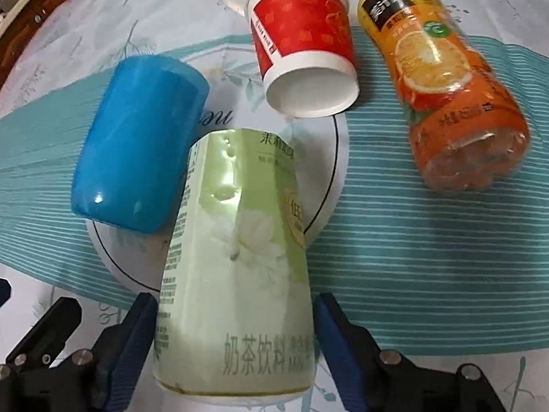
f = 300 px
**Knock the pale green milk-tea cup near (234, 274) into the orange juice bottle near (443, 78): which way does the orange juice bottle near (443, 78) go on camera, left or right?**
Right

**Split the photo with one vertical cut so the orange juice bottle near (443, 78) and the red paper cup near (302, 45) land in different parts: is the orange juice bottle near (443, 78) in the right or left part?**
Right

